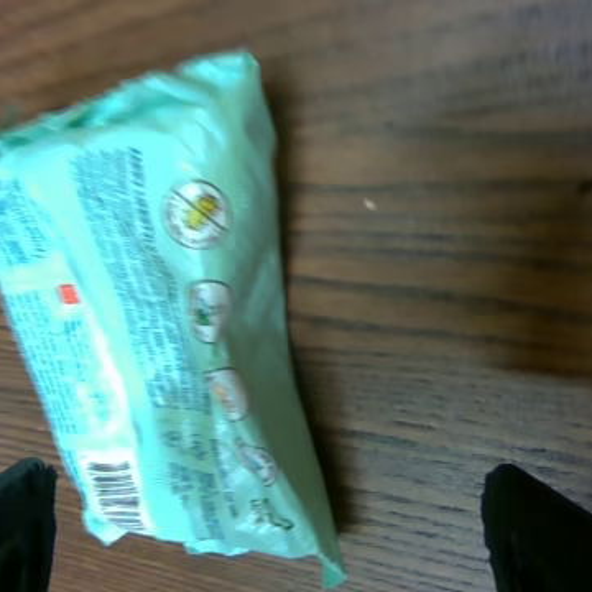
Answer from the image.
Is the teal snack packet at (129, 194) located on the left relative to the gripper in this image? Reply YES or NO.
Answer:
YES
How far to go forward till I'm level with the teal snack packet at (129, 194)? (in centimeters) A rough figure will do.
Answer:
3 centimeters
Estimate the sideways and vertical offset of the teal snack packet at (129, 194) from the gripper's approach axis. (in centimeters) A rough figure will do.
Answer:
left 3 centimeters / up 4 centimeters
